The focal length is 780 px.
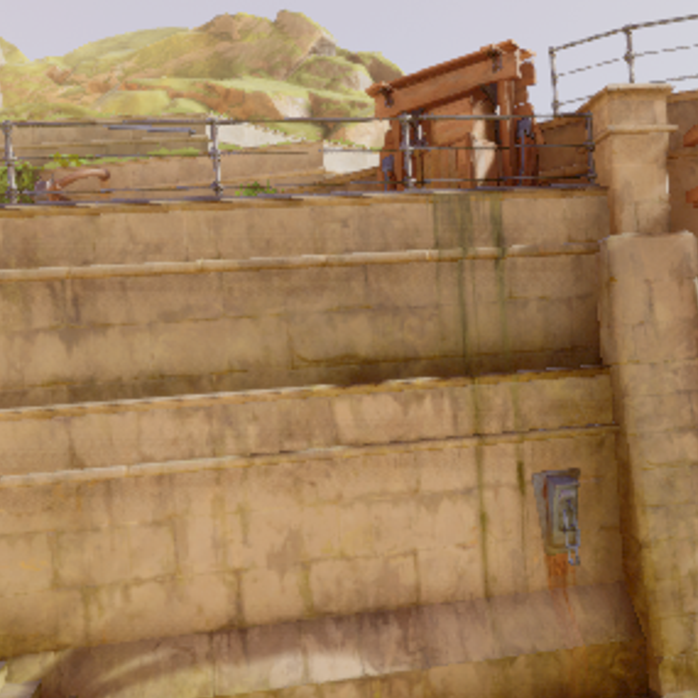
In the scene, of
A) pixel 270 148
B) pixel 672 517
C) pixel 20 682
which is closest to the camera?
pixel 20 682

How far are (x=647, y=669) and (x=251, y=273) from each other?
20.5 feet

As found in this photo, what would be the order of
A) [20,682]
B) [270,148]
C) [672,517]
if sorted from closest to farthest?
1. [20,682]
2. [672,517]
3. [270,148]

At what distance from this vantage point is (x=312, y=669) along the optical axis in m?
8.03

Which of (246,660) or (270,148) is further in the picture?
(270,148)

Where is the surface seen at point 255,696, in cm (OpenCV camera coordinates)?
(-95, 358, 786)

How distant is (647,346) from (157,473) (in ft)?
18.3

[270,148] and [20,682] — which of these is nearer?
[20,682]

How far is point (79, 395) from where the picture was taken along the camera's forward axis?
8.38 metres

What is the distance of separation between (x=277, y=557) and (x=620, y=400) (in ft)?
13.9

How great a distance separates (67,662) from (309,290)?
4.66 meters

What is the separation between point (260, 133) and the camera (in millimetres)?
18938

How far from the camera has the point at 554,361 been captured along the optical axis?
915 cm

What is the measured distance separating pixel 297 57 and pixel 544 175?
66.1 feet

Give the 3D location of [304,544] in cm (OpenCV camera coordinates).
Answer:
(-48, 215, 842)

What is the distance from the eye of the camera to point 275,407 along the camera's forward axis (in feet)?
27.8

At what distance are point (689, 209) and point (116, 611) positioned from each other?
8.08 meters

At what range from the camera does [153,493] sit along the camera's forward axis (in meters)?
8.23

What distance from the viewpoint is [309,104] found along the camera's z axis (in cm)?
2584

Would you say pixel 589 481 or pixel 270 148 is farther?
pixel 270 148

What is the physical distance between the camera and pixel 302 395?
849 cm

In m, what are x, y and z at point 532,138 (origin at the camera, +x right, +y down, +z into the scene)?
(2.40, -2.71, 10.33)

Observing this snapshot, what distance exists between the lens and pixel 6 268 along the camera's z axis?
27.4 ft
